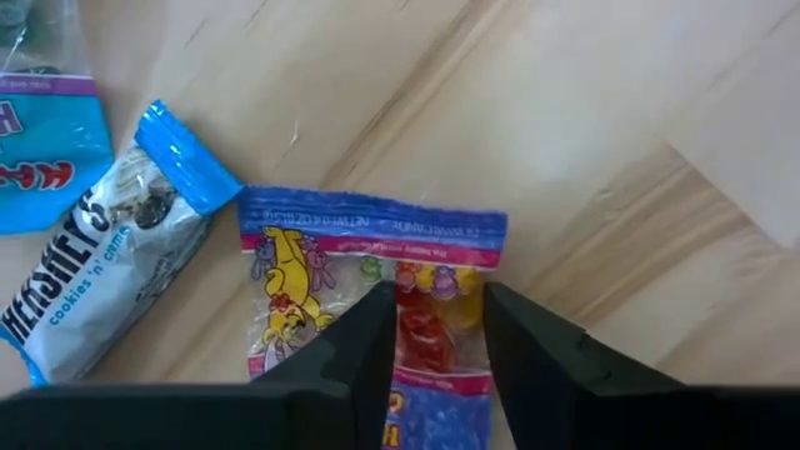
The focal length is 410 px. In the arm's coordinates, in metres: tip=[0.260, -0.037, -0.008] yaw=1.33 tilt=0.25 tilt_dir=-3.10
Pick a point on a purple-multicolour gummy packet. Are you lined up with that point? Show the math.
Purple-multicolour gummy packet: pixel (374, 275)
Going straight down, the gripper lands at: (441, 299)
Gap right in the image ≈ -0.017 m
Gap up in the image ≈ 0.007 m
Image right, in the arm's axes = (cos(yaw), sin(yaw)) = (cos(1.33), sin(1.33)) = (0.238, 0.971)
Image up, in the arm's axes = (-sin(yaw), cos(yaw)) = (-0.971, 0.238)
Move = gap right × image right + gap up × image up = -0.017 × (0.238, 0.971) + 0.007 × (-0.971, 0.238) = (-0.011, -0.015) m
New position = tip + move = (0.260, -0.037) + (-0.011, -0.015) = (0.249, -0.052) m
Distance to move = √((-0.011)² + (-0.015)²) = 0.019 m
Lined up (within 0.02 m)? 0.019 < 0.02, so yes
